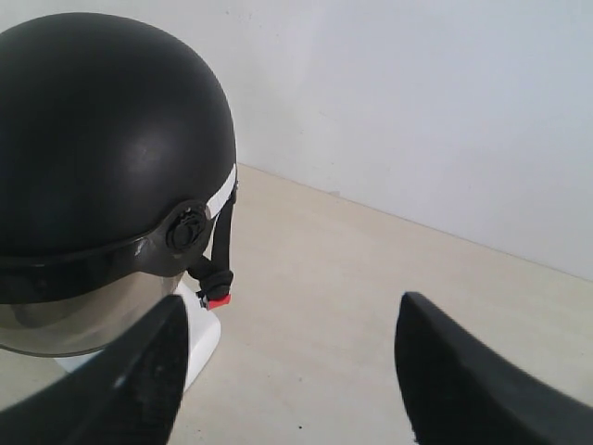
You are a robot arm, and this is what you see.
1. What's the depth to the helmet at [103, 139], in centimetres? A rough figure will do.
About 29 cm from the camera.
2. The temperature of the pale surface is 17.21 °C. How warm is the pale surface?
The pale surface is at 17.21 °C.
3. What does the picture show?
A shiny black helmet with a strap sits over a white object on a pale surface by a white wall, with dark gripper fingers in the foreground.
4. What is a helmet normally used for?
It is worn to protect the head from injury.
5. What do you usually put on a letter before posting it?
A postage stamp
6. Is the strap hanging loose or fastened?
The strap looks to be hanging loose.
